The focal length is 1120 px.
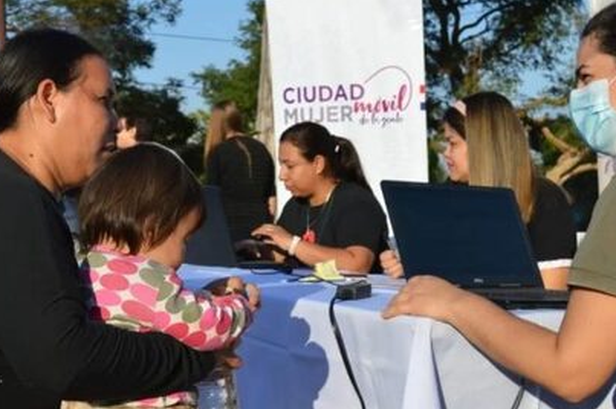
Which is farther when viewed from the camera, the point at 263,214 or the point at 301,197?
the point at 263,214

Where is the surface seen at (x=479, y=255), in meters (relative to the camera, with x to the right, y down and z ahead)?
(0.39, 0.12, 2.56)

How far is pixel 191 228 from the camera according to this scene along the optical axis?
210 cm

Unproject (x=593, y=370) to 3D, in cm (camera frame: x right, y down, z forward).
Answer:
(47, 27, 186)

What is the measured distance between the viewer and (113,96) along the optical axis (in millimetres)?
2045

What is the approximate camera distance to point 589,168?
20608mm

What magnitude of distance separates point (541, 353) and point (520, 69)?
22246 mm

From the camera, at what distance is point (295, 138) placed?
443 centimetres

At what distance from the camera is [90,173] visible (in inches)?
78.7

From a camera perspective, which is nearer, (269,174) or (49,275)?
(49,275)

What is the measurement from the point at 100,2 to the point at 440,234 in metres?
21.8

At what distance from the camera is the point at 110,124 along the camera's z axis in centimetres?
202

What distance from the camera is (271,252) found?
4.66 m

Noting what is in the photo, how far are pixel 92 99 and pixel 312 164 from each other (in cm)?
250

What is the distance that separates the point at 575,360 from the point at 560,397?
29 centimetres

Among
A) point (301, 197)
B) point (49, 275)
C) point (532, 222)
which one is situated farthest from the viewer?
point (301, 197)

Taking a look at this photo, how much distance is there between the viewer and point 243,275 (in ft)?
10.8

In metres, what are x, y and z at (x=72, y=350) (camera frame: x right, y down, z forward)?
(-0.34, 0.21, 1.65)

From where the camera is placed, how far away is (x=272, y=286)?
2915 mm

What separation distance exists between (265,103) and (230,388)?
810cm

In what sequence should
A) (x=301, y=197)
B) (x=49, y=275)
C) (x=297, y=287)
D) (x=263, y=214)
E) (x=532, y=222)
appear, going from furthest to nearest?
(x=263, y=214), (x=301, y=197), (x=532, y=222), (x=297, y=287), (x=49, y=275)

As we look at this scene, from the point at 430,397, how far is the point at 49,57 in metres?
0.95
